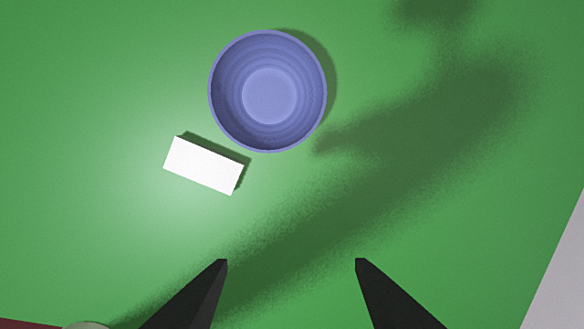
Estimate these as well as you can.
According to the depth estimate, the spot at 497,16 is 26.7 cm from the camera.
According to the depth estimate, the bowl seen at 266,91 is 26.7 cm from the camera.
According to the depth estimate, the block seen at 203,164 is 26.5 cm from the camera.
